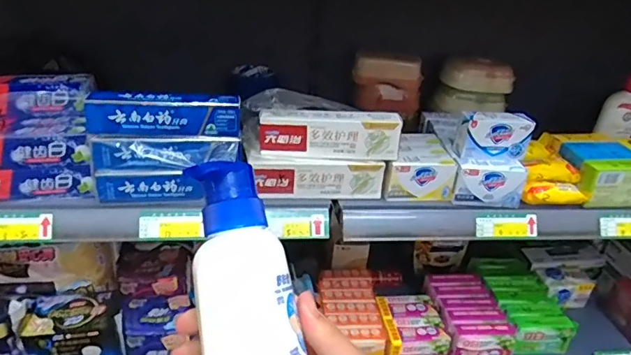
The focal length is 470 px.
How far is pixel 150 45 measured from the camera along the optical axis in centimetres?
84.5

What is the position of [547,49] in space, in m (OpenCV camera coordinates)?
(0.440, -0.242, 0.889)

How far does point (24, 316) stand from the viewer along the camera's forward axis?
2.484 ft

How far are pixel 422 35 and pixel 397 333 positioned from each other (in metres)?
0.658

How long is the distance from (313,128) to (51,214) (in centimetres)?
36.1

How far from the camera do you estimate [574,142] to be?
76.1 centimetres

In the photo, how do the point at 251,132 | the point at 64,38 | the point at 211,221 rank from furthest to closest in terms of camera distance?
1. the point at 64,38
2. the point at 251,132
3. the point at 211,221

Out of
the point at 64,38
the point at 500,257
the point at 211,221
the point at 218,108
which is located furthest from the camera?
the point at 500,257

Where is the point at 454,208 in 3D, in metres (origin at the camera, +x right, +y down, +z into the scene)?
(0.205, 0.046, 0.693)

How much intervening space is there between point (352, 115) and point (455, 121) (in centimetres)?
24.5

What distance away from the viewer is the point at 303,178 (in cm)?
65.6

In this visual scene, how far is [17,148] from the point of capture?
1.905ft

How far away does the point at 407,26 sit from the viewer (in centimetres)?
107.8

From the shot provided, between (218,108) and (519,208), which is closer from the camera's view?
(218,108)

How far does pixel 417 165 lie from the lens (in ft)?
2.172

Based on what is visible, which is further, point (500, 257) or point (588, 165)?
point (500, 257)

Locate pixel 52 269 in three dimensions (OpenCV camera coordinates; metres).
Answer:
(-0.438, 0.153, 0.780)

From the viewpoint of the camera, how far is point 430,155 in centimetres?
69.4

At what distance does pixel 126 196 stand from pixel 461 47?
0.781 meters

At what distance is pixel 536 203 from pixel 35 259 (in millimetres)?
798

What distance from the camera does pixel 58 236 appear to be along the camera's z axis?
24.17 inches

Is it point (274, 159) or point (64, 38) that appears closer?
point (274, 159)

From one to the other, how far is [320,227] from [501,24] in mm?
568
